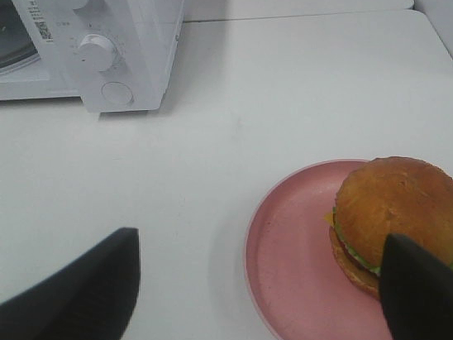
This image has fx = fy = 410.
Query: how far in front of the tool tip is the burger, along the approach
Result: Around 160 millimetres.
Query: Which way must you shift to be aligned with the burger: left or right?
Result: Right.
